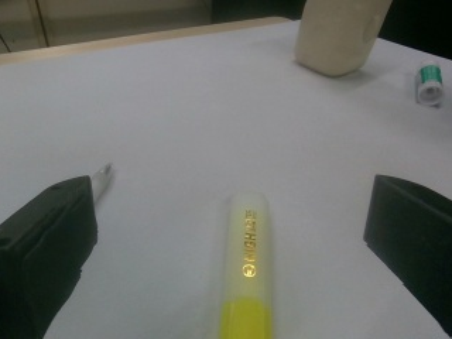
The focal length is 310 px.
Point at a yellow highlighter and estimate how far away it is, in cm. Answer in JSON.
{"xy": [247, 260], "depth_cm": 16.8}
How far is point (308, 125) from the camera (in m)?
0.31
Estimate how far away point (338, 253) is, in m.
0.19
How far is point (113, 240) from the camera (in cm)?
18.9
